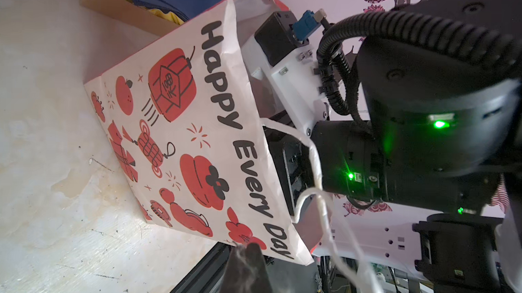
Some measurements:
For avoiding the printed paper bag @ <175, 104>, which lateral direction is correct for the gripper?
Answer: right
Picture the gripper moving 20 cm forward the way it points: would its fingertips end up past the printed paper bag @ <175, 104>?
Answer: yes
